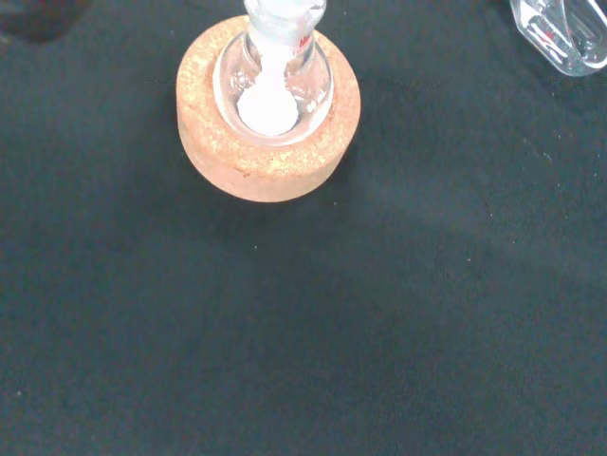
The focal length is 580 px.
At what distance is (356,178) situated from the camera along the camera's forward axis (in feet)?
0.90

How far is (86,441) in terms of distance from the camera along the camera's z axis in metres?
0.22

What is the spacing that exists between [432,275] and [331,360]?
2.43 inches

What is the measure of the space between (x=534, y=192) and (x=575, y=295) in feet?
0.18

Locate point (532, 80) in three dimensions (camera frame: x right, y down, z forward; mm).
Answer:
(121, -80, 314)

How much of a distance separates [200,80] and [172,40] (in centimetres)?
5.2

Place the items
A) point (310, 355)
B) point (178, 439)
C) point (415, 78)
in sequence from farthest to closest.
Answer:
point (415, 78), point (310, 355), point (178, 439)

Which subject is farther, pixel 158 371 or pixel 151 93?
pixel 151 93

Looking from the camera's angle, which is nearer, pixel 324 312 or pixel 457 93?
pixel 324 312

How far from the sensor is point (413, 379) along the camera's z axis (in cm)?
24.8

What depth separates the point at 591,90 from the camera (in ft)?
1.05

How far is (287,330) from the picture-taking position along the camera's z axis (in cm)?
24.4

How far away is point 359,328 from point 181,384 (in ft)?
0.25

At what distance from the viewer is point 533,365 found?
0.26 metres

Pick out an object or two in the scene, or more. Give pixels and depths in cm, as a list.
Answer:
- round-bottom flask (273,80): 22.6 cm

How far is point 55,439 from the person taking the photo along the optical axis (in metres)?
0.21

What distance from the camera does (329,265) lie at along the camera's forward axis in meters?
0.26

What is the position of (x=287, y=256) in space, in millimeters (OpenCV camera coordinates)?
(-8, 12, 254)
